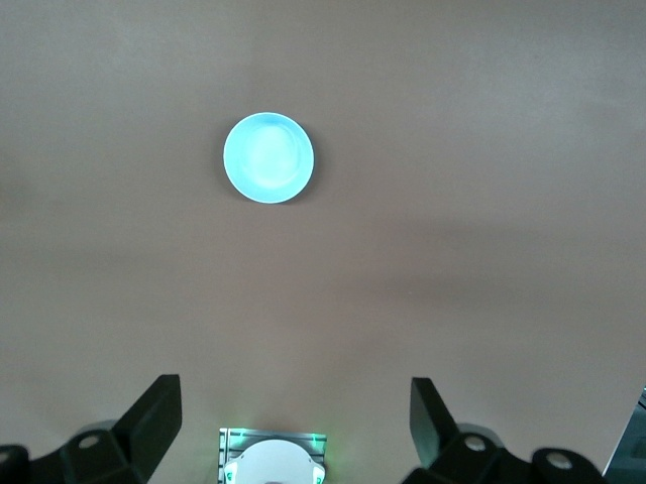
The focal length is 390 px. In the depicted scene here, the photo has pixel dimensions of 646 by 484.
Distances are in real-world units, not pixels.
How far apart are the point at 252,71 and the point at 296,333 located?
15.98 inches

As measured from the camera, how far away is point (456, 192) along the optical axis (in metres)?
0.59

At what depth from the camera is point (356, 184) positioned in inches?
22.83

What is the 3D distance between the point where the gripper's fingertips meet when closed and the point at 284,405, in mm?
581

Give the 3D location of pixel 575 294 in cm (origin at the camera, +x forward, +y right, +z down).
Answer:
(65.0, 42.0, 8.6)

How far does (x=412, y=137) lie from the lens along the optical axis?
0.56 metres

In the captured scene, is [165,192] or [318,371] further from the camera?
[318,371]

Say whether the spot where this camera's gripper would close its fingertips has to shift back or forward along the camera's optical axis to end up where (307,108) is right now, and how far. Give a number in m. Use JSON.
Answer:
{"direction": "forward", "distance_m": 0.381}

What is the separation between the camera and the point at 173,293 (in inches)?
24.42

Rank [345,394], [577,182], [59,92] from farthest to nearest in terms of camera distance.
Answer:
[345,394] → [577,182] → [59,92]

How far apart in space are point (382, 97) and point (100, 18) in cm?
38.3

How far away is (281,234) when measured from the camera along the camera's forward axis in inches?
23.56

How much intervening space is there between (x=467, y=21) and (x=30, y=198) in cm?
66.5

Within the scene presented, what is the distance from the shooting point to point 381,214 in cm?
59.5

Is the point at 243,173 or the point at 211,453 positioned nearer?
the point at 243,173

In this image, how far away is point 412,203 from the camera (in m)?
0.59

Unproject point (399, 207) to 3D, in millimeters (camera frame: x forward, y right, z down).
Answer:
(593, 111, -55)

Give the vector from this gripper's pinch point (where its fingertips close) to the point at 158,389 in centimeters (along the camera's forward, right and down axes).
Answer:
(-3.0, -4.7, -0.9)

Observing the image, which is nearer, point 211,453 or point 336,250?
point 336,250

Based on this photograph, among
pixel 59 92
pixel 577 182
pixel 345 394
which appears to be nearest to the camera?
pixel 59 92

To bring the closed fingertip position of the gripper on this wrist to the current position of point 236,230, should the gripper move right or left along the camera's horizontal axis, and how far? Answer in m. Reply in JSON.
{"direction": "left", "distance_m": 0.124}

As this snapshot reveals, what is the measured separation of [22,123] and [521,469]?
26.68 inches

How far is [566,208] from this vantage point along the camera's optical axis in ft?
1.98

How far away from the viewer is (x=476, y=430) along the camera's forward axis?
0.73 meters

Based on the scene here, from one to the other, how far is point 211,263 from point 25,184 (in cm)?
28.6

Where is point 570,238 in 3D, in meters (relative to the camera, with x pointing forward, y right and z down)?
(0.619, 0.392, -0.008)

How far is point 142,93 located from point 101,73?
58 millimetres
